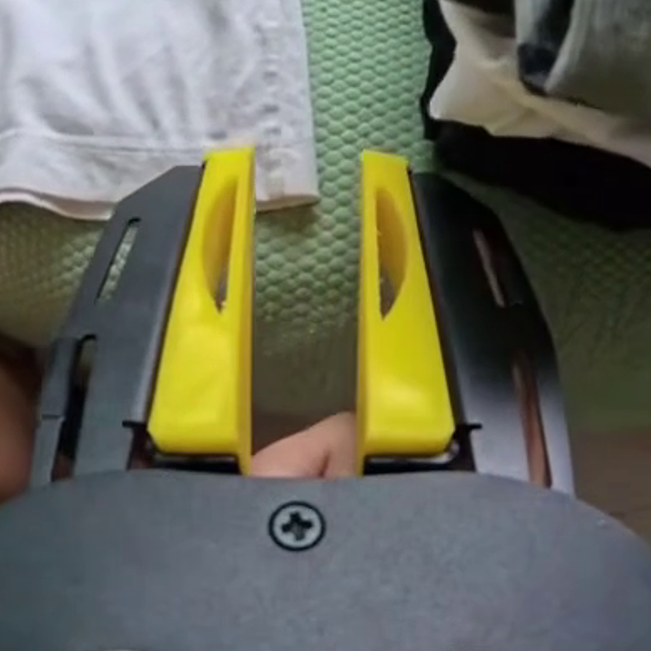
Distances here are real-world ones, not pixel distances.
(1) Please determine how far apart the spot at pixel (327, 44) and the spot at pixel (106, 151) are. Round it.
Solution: Approximately 12 cm
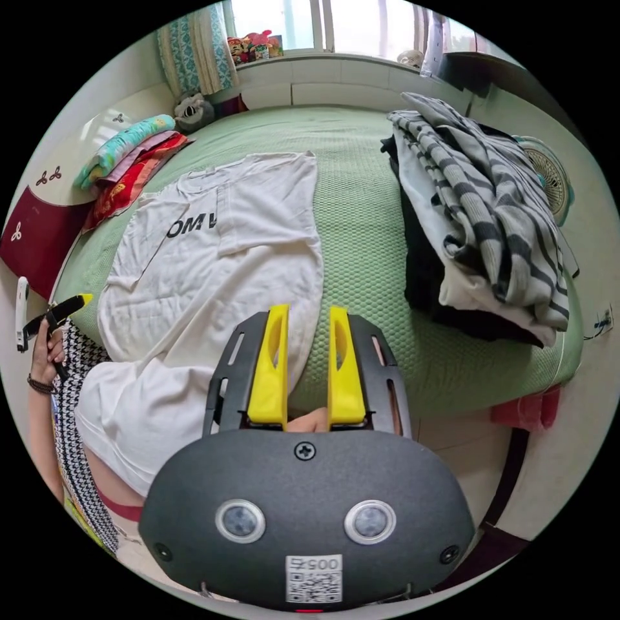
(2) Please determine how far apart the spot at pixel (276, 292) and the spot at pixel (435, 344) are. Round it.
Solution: Approximately 20 cm
